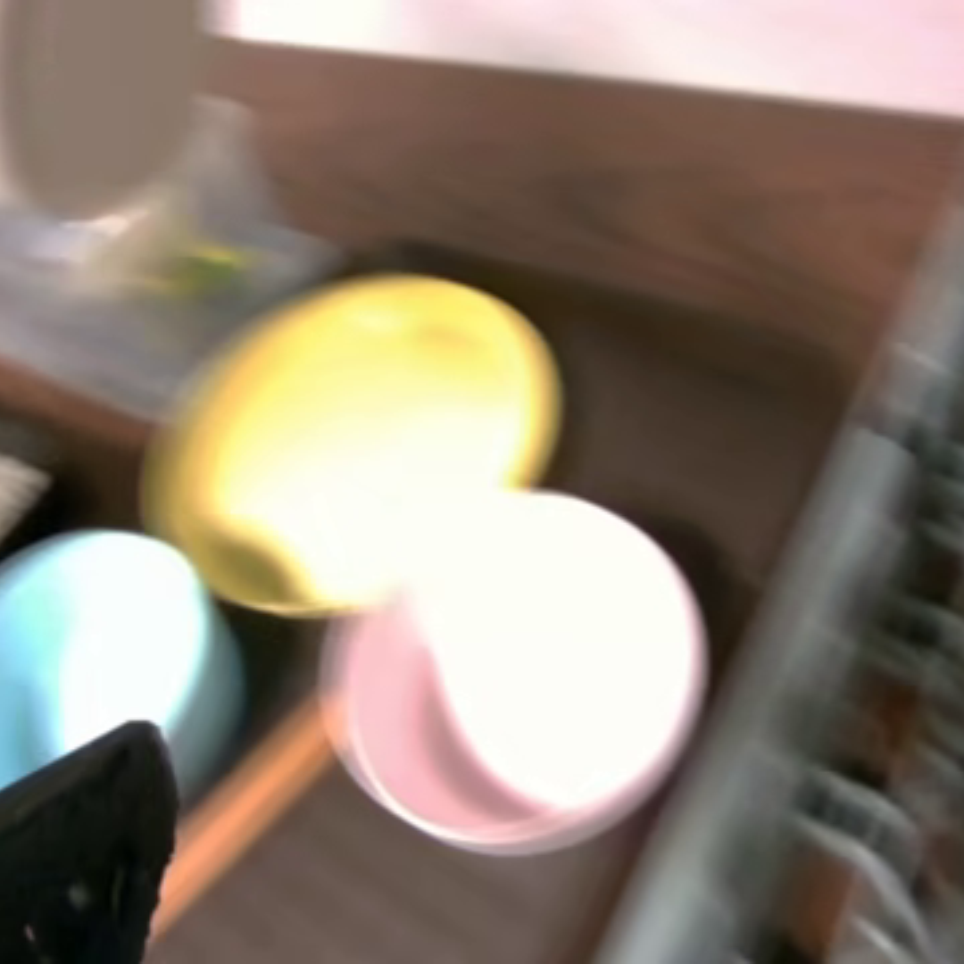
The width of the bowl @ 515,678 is 11.8 cm.
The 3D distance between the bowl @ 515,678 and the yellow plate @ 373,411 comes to 16.7 cm.
